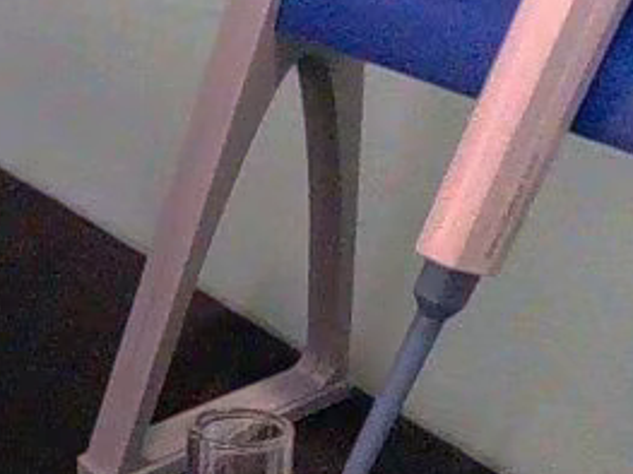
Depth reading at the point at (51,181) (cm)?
Approx. 68.8 centimetres
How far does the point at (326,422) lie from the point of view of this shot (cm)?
Approx. 48.7 centimetres
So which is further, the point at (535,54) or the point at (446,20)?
The point at (446,20)
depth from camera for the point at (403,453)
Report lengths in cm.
Approx. 47.5 centimetres
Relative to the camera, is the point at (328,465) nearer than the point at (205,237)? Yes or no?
No
